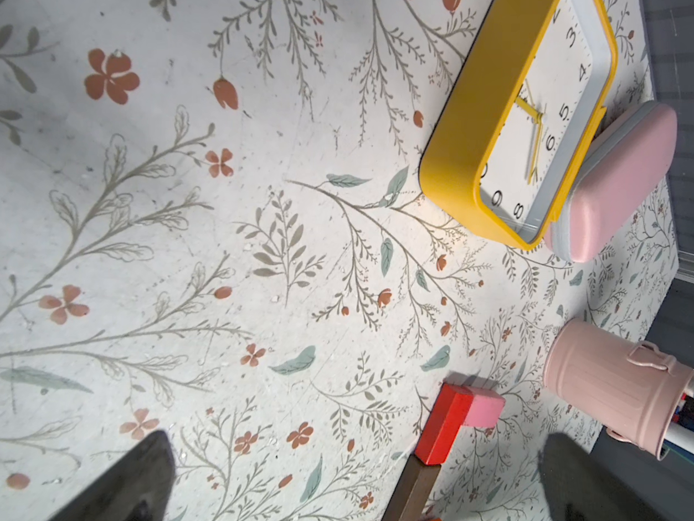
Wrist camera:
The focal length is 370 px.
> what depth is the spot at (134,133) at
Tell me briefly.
The z-distance from the camera to the spot at (134,133) is 137 mm.
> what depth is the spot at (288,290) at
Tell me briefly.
The z-distance from the camera to the spot at (288,290) is 196 mm.
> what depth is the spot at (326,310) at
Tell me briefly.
The z-distance from the camera to the spot at (326,310) is 215 mm.
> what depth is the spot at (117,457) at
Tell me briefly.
The z-distance from the camera to the spot at (117,457) is 172 mm.
